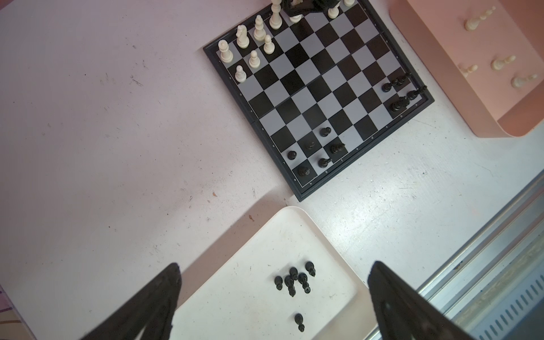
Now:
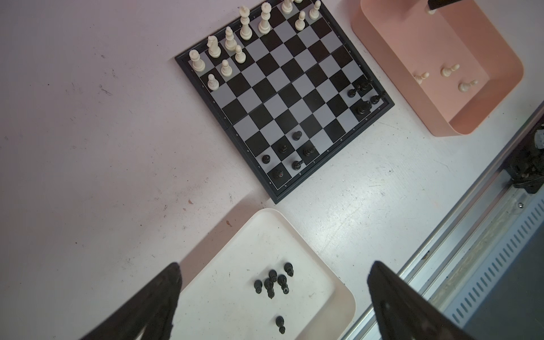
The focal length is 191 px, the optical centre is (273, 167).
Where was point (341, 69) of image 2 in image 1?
[376, 60]
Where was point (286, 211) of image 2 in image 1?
[310, 209]
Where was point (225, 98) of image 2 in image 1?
[252, 91]
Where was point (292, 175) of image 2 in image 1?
[318, 173]
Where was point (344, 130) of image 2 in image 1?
[376, 128]
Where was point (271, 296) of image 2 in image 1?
[292, 293]
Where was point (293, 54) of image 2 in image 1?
[325, 44]
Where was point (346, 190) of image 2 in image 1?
[374, 191]
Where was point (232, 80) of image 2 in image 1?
[260, 72]
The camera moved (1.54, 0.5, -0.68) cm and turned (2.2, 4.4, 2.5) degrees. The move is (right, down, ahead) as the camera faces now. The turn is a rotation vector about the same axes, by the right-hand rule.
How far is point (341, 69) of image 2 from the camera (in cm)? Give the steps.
Same point in image 1: (376, 60)
Lens distortion: small, but non-square pixels can throw off triangulation
Depth ≈ 30.8 cm
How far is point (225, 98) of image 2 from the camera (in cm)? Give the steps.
Same point in image 1: (252, 91)
Lens distortion: small
Corrected for the turn = (252, 91) rotated by (-2.2, -4.4, -2.5) degrees = (234, 100)
Parallax in x = 234 − 225 = 9 px, too small to triangulate
Depth ≈ 28.2 cm
